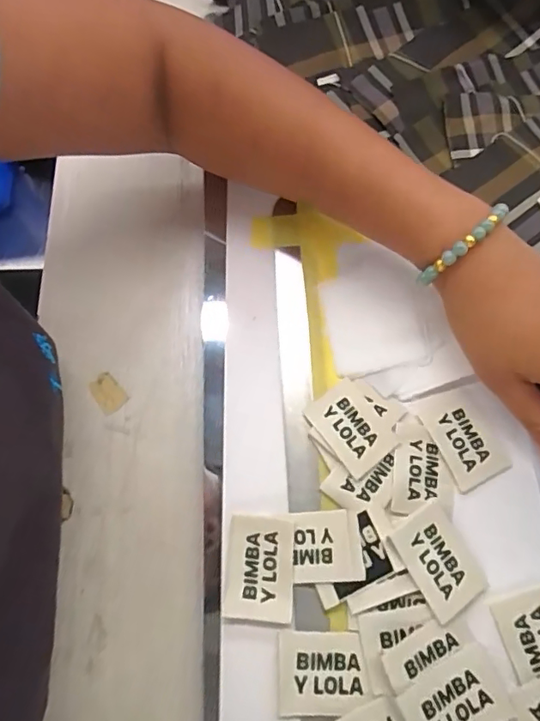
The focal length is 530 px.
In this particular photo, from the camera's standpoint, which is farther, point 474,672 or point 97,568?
point 97,568

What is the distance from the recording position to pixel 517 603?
11.22 inches

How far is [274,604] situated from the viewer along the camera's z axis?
0.939 feet

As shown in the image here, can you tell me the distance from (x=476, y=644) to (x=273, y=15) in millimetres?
423

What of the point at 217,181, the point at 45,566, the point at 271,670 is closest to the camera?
the point at 45,566

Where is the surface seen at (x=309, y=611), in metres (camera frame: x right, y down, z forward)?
(0.021, 0.127, 0.289)

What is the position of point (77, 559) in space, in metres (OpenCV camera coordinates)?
(-0.109, 0.112, 0.323)

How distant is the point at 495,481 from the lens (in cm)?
30.2

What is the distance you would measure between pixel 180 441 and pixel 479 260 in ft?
0.671

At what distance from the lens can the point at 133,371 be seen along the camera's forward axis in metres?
0.351

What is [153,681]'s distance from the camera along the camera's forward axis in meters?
0.299

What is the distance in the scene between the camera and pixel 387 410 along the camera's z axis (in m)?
0.313

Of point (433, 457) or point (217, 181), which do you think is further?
point (217, 181)

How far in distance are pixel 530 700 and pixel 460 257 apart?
218 mm

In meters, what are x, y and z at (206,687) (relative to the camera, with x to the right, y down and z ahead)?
(-0.031, 0.163, 0.290)

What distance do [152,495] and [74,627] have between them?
0.076 meters

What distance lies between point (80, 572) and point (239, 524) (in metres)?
0.098

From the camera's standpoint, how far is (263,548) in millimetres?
295

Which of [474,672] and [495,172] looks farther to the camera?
[495,172]

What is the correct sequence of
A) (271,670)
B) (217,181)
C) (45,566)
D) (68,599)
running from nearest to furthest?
(45,566) → (271,670) → (68,599) → (217,181)

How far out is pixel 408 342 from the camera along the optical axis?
1.046 ft

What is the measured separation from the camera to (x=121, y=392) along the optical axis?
347 mm

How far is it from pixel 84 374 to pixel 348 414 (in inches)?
6.71
